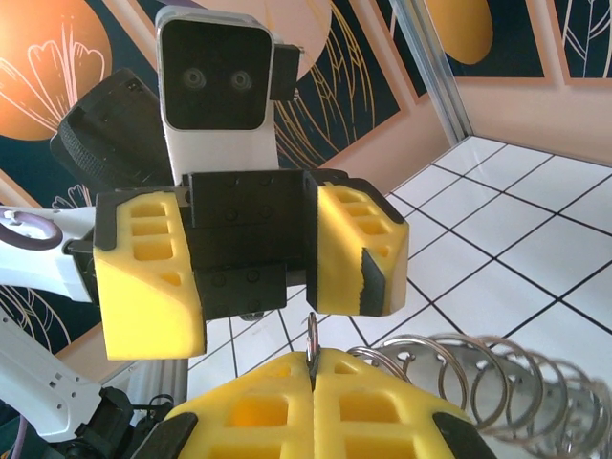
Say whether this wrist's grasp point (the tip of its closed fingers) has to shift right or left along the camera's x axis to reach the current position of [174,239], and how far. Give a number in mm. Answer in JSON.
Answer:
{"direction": "left", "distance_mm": 42}

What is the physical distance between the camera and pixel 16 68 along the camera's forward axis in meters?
0.582

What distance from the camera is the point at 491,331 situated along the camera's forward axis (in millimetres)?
415

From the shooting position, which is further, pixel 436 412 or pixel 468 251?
pixel 468 251

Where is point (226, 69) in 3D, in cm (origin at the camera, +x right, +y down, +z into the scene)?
(-3.2, -6.5, 15.0)

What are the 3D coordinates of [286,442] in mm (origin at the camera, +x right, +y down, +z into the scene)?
(-3, 31, 56)

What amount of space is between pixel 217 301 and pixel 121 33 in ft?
1.993

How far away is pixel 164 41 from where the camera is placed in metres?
0.137

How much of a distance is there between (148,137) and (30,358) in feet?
1.199

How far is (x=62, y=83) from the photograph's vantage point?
23.79 inches

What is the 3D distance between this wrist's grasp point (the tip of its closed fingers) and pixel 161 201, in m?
0.082

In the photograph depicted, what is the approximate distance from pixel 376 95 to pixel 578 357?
0.566m

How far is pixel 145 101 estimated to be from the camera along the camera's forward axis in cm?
22.3

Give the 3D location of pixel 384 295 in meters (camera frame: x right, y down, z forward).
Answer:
(0.024, 0.019, 0.115)

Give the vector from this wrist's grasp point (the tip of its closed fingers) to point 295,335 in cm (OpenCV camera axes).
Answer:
(-1.9, 12.4, 49.5)

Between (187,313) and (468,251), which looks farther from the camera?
(468,251)

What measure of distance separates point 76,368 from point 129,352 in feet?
2.787

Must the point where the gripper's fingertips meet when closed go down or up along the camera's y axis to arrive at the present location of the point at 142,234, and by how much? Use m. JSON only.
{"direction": "up", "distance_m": 0.034}

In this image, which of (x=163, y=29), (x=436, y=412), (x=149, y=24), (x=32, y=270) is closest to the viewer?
(x=436, y=412)

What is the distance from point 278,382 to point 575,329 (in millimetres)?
406

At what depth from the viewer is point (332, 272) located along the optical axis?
0.501ft

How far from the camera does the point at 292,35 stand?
0.668 m

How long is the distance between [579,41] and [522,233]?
0.243 metres

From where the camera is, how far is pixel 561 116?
0.547 m

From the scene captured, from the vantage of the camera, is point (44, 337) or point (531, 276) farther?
point (44, 337)

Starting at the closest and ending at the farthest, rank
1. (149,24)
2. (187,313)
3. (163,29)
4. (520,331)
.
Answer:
1. (187,313)
2. (163,29)
3. (520,331)
4. (149,24)

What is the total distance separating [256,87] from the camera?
0.158 metres
